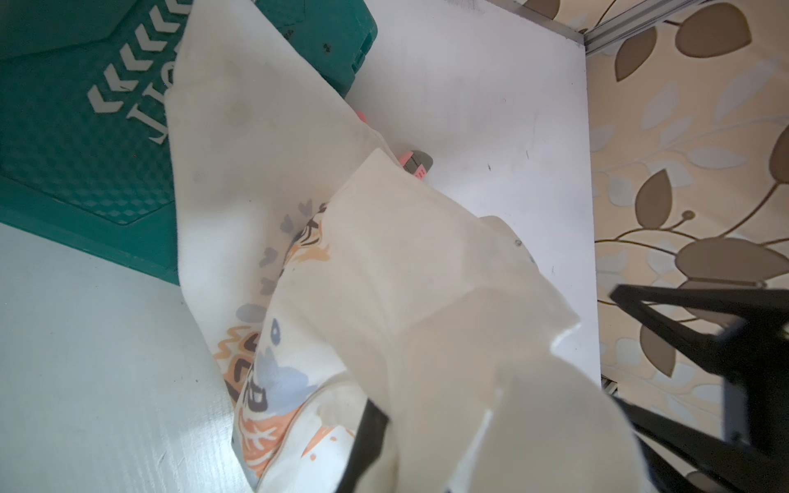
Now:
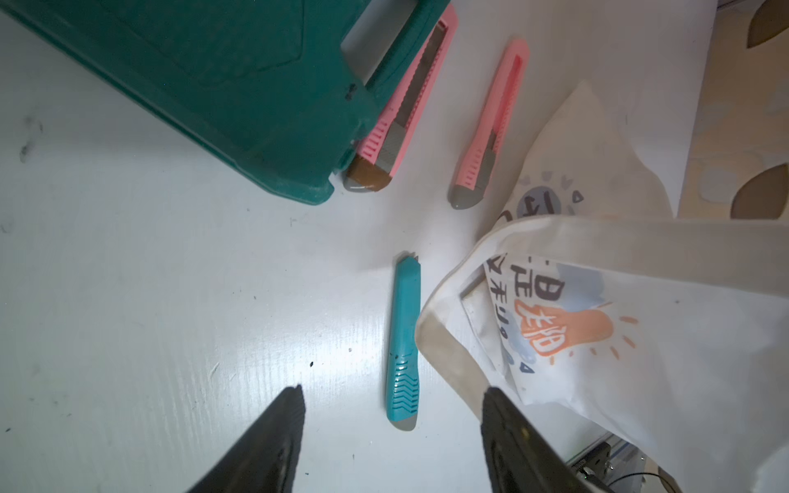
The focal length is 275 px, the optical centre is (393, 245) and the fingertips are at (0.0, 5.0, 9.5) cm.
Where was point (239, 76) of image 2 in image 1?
[142, 215]
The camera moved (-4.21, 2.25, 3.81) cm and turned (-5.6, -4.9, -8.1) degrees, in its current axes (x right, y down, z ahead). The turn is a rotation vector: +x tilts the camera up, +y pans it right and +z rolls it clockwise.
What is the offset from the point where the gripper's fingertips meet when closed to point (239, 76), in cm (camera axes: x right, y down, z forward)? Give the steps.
Match in image 1: (142, 215)
Lens distortion: small, but non-square pixels can throw off triangulation
Depth ≈ 12.5 cm
Right of the camera ≈ -7.0 cm
Down from the camera ≈ -7.2 cm
From the fingertips = (right, down, depth) - fingertips = (-7.0, -7.2, 12.5) - (0.0, 5.0, 9.5) = (-7.0, -12.2, 3.0) cm
Is that point where the fingertips would close? no
